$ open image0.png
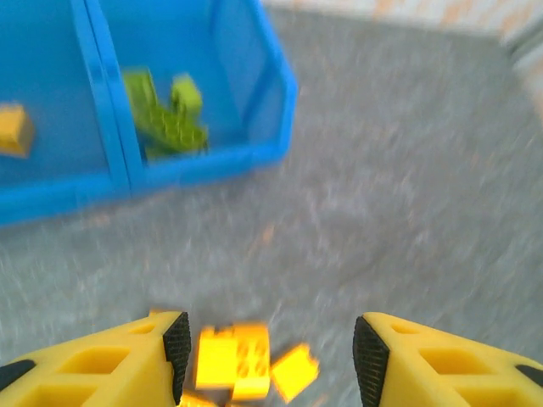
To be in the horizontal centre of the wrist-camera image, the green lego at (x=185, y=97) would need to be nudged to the right.
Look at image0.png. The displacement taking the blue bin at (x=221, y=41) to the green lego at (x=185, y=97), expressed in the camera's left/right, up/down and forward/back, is 30 mm to the left, 84 mm down and 56 mm back.
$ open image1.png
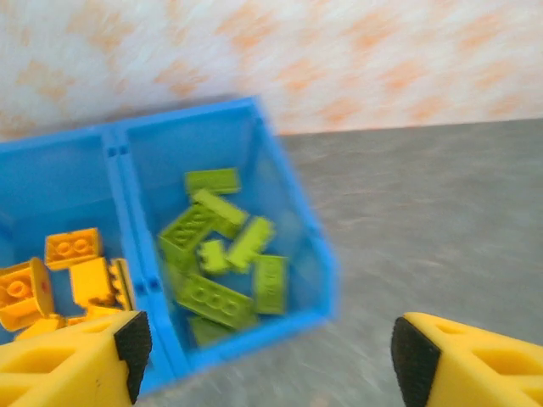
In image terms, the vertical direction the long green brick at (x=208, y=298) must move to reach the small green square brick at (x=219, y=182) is up.
